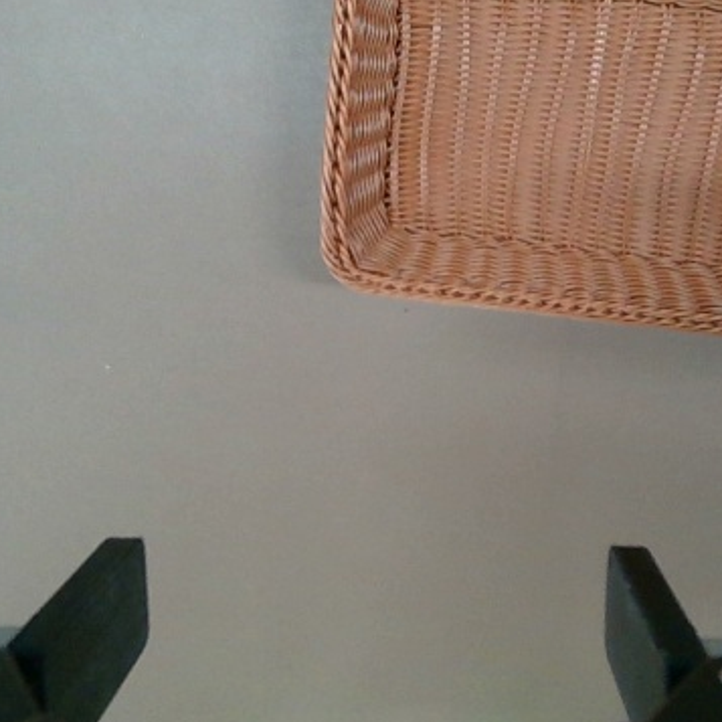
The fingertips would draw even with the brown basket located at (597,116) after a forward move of 398 mm.
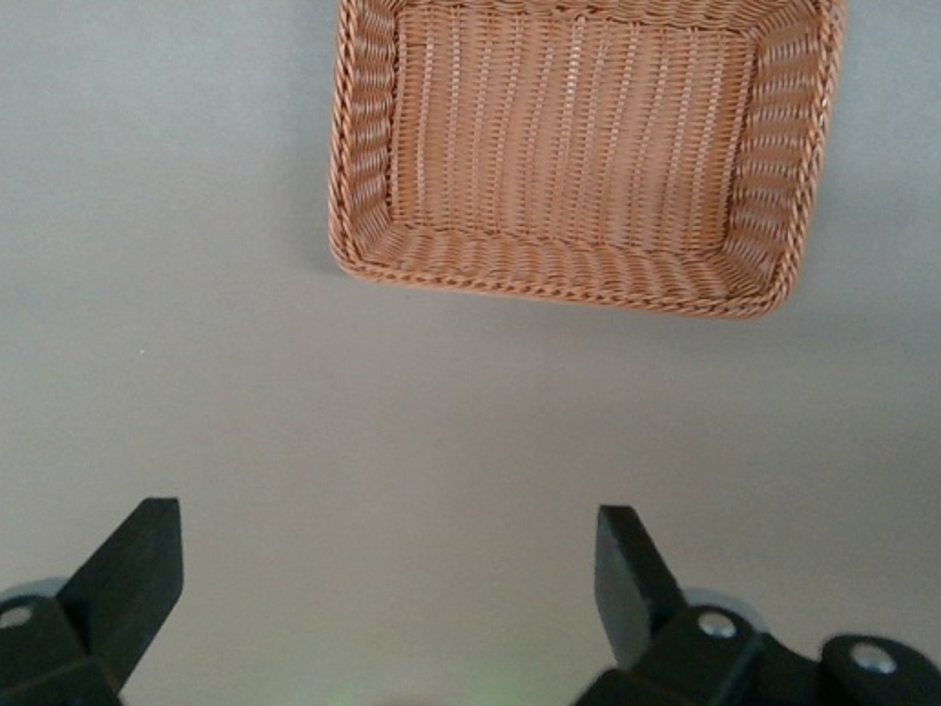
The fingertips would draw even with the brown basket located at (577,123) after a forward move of 406 mm.
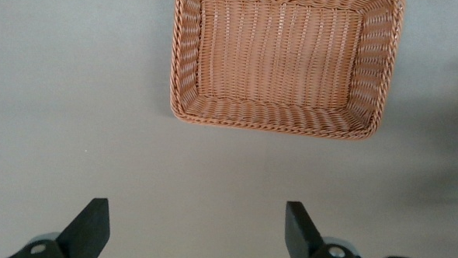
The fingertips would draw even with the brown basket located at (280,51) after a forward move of 374 mm.
